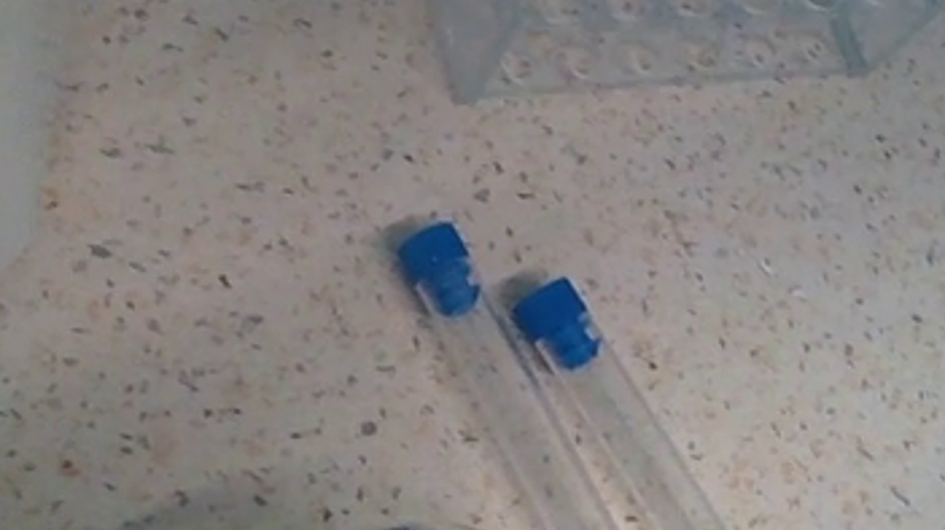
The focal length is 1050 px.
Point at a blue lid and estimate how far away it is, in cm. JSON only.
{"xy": [553, 316], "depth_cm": 25.1}
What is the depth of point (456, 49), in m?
0.28
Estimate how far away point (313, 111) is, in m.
0.27
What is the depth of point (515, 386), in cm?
25.3
